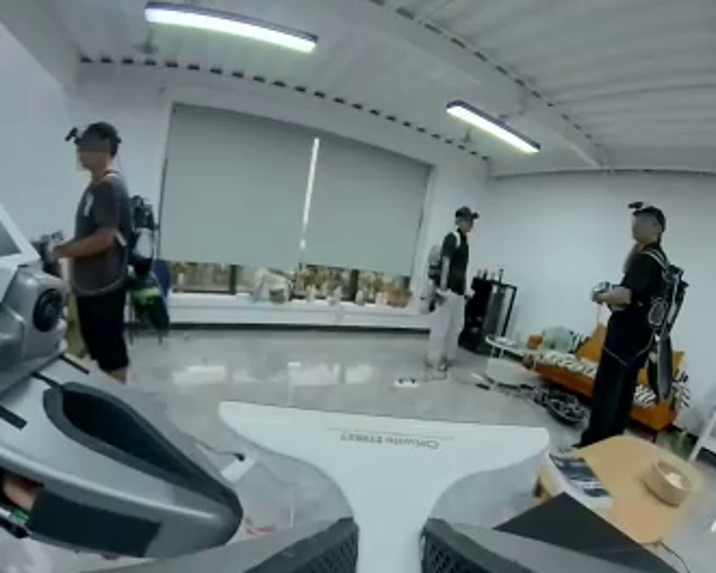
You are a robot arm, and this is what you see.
Can you tell how far pixel (131, 185) is from the camera? In m, please. -> 3.42
From the camera's viewpoint, is pixel (369, 309) closer in than pixel (671, 183)? -> No
Report the depth value at pixel (287, 144). In m, please. -> 4.08
the depth at pixel (550, 283)? In m, please. -> 3.89
How much is the distance from pixel (176, 198) to pixel (671, 183)? In m, please. -> 5.48
what's the real distance pixel (369, 309) to pixel (131, 185)
In m, please. -> 3.36
Need depth of pixel (176, 198) from the camera. In m, please. -> 3.70
Estimate depth: pixel (289, 252). In m, please. -> 4.27
